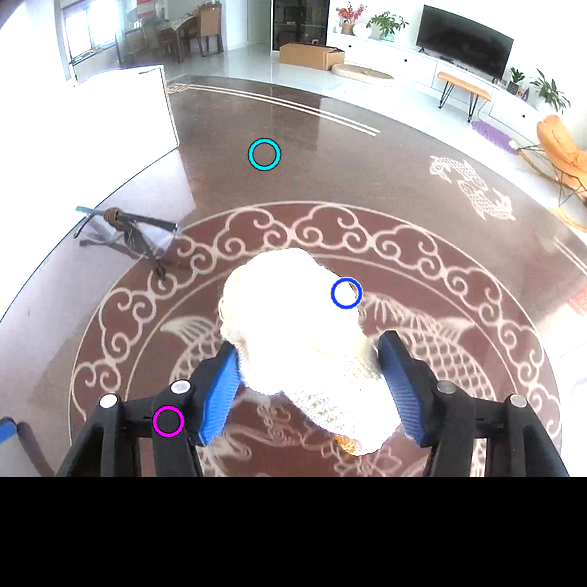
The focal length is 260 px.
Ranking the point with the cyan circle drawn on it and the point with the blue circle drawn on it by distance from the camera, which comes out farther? point with the cyan circle drawn on it
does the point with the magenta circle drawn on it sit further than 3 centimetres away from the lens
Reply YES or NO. YES
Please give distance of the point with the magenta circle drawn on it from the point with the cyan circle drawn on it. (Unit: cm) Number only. 22.6
